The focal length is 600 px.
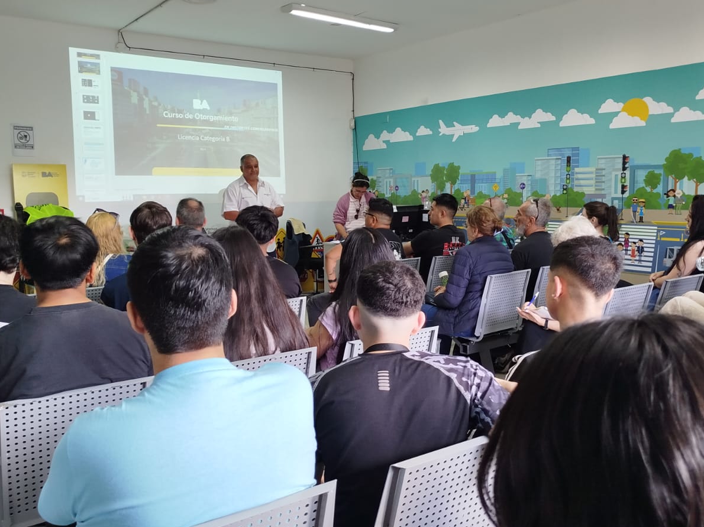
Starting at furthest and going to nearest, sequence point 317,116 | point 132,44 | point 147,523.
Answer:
point 317,116 > point 132,44 > point 147,523

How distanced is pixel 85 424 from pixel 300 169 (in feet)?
25.1

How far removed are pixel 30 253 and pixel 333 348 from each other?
1.26m

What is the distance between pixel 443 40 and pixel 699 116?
10.9 ft

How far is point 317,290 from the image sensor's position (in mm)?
8080

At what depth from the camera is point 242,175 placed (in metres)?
7.42

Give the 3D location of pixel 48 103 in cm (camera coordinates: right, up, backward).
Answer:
(-329, 174, -650)

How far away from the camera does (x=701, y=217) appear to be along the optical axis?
389 cm

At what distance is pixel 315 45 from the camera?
25.9 ft

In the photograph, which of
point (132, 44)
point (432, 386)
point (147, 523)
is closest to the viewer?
point (147, 523)

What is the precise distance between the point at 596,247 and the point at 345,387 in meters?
1.16

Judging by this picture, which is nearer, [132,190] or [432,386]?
[432,386]

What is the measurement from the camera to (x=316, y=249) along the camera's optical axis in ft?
26.6

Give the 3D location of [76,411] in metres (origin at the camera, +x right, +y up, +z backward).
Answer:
(-0.82, -0.44, -1.79)

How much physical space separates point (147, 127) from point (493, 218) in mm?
4785

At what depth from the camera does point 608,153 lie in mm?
5830

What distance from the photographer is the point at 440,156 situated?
7638 millimetres

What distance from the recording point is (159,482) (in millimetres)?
1044

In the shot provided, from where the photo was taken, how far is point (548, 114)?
20.8ft

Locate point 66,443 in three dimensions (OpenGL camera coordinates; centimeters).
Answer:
(-50, -32, -106)

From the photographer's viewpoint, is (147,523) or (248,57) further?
(248,57)

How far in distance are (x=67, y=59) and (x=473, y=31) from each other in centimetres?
463
